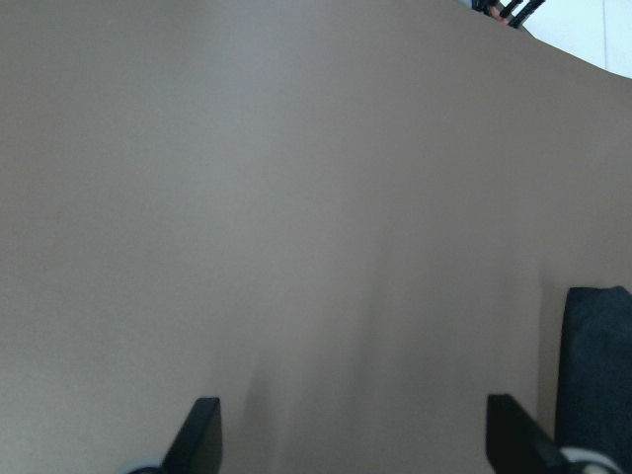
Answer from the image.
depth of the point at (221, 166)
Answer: Around 23.8 cm.
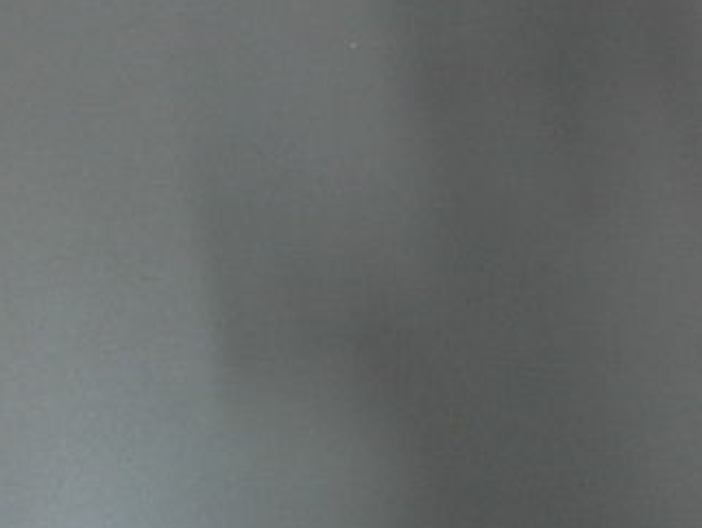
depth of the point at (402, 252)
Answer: Around 31.0 cm.
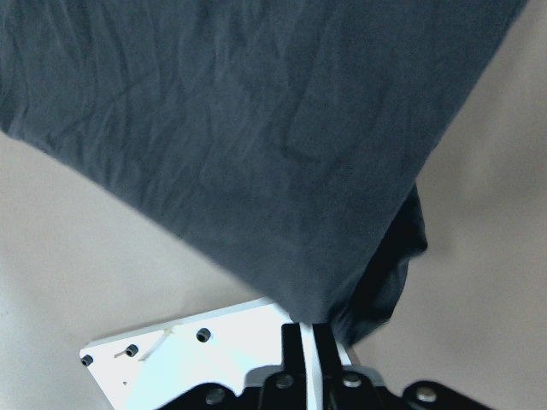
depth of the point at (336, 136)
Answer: Around 18.9 cm.
